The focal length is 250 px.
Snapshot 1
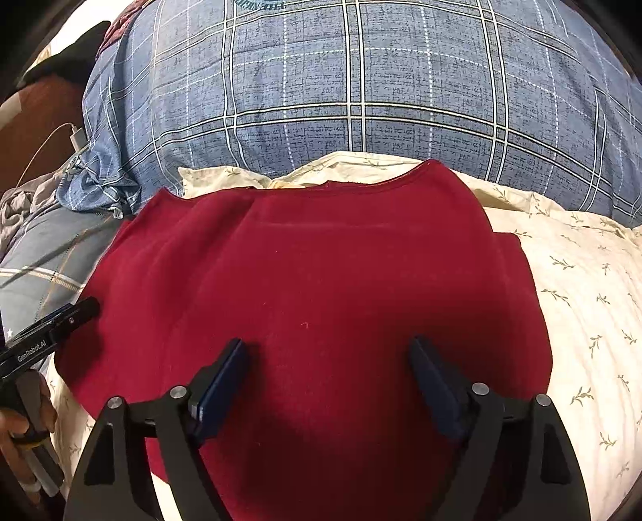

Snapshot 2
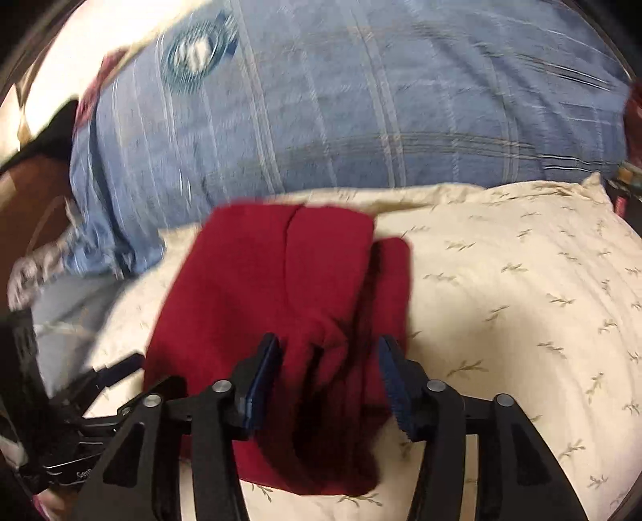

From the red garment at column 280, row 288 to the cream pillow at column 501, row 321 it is 16.7 centimetres.
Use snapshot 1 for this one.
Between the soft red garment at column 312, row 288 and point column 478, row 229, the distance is 11.5 centimetres.
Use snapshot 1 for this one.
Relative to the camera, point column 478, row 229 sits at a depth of 14.0 centimetres.
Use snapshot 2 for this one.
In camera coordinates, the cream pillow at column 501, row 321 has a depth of 14.2 centimetres.
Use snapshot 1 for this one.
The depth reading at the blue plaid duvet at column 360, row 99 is 20.5 centimetres.
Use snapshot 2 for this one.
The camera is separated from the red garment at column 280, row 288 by 18.2 centimetres.
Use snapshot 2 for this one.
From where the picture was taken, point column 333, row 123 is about 25.9 centimetres away.
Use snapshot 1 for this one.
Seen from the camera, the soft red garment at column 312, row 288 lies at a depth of 13.2 centimetres.
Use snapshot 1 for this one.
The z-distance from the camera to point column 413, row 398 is 9.1 centimetres.
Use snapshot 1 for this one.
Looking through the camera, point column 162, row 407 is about 5.9 centimetres away.
